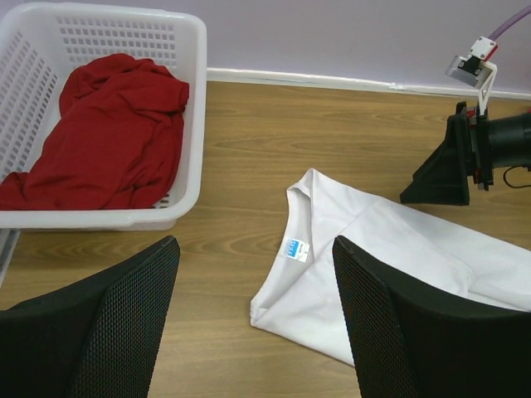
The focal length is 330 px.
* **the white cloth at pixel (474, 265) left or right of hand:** Right
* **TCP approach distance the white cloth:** 13.3 cm
